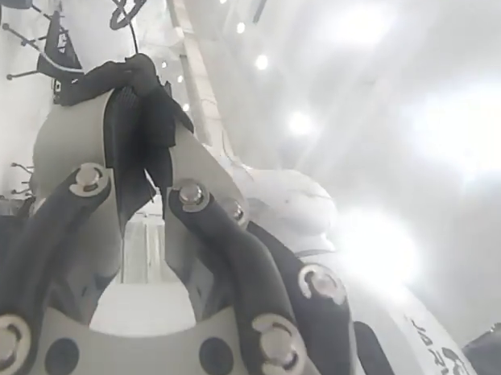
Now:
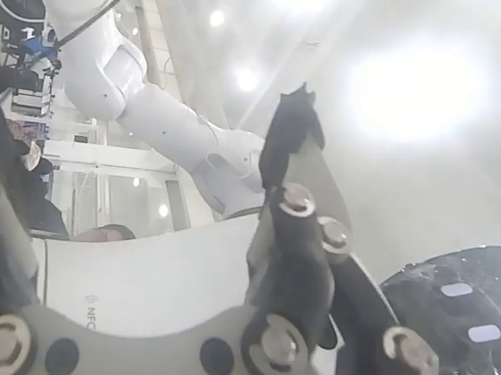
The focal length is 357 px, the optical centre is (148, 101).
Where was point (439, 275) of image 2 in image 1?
out of view
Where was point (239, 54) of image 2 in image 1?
[289, 96]
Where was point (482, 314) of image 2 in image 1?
out of view
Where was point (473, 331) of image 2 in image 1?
out of view
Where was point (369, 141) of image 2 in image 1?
[446, 187]
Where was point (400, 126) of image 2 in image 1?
[483, 169]
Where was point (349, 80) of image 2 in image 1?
[414, 120]
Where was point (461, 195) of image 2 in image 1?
out of view
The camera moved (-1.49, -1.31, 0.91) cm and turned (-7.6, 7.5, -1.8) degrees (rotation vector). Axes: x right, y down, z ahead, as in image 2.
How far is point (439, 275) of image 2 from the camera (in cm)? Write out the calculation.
Match in image 1: out of view, so can't triangulate
Estimated depth ≈ 49.2 cm
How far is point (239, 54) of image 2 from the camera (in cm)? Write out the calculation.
Match in image 1: (289, 96)
Lens distortion: small
Without the rotation = (289, 96) rotated by (7.6, -7.5, 1.8) degrees = (239, 53)
Parallax in y = 53 − 54 = -1 px, too small to triangulate
Estimated depth ≈ 596.5 cm
